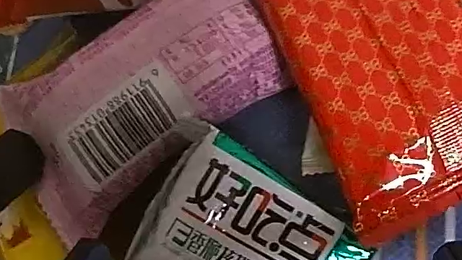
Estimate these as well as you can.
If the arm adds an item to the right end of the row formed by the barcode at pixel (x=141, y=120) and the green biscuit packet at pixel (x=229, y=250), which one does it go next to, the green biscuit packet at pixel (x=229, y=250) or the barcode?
the green biscuit packet

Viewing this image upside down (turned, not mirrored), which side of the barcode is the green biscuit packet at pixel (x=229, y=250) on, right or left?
left

